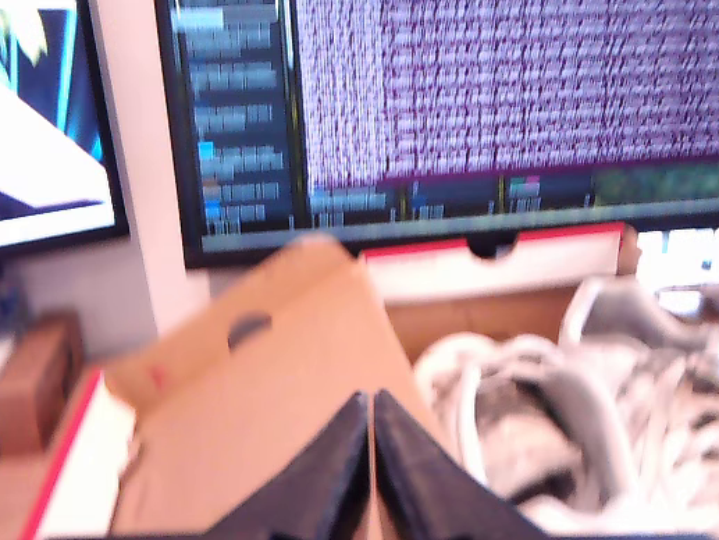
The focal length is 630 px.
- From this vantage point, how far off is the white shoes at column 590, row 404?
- 0.320 m
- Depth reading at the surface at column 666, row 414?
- 0.323 m
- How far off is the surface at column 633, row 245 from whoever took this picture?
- 0.485 m
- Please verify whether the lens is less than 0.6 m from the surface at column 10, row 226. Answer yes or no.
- yes
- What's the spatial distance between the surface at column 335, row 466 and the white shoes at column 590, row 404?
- 0.257 m
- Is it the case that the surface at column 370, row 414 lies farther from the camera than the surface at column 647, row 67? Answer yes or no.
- no
